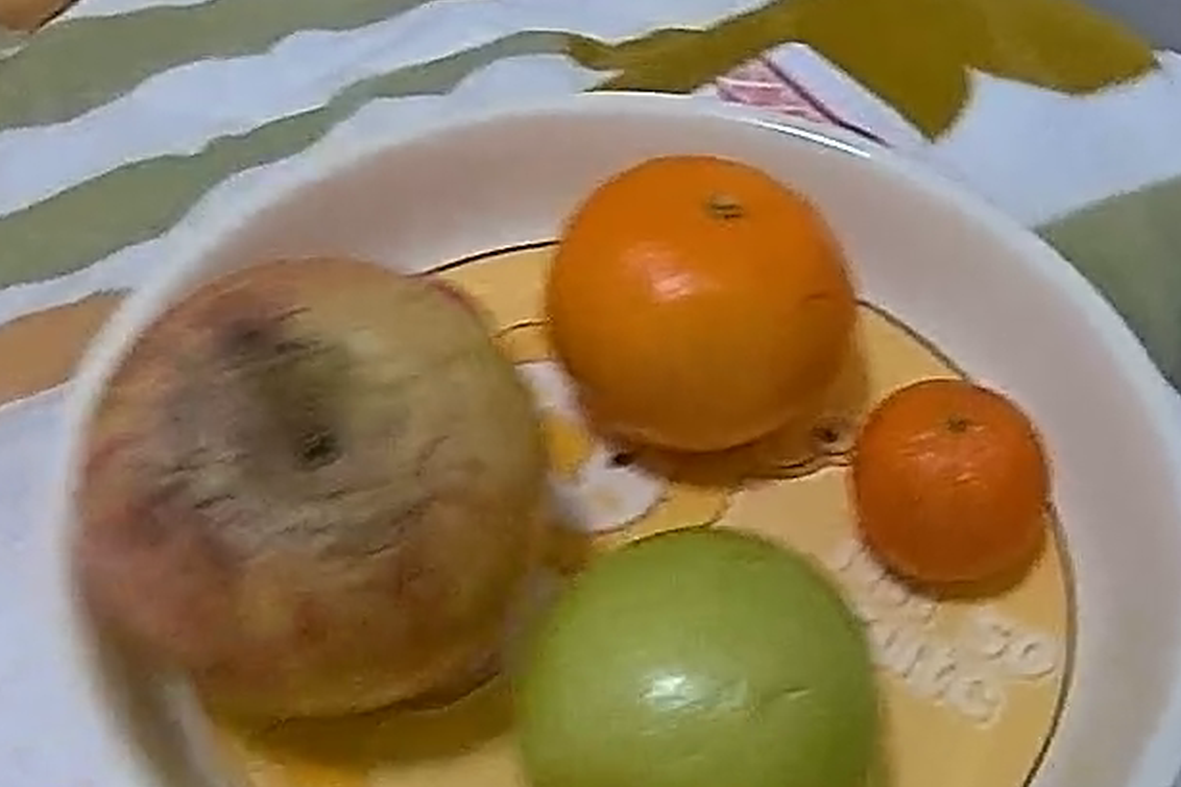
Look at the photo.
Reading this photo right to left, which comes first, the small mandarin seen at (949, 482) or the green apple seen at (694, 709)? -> the small mandarin
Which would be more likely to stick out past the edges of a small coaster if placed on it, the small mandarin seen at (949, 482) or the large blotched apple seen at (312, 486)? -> the large blotched apple
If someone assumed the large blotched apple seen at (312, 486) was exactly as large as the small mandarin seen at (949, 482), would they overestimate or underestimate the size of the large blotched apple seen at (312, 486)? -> underestimate
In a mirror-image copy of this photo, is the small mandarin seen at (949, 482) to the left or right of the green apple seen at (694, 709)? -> left
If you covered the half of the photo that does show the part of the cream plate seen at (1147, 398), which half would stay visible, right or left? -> left
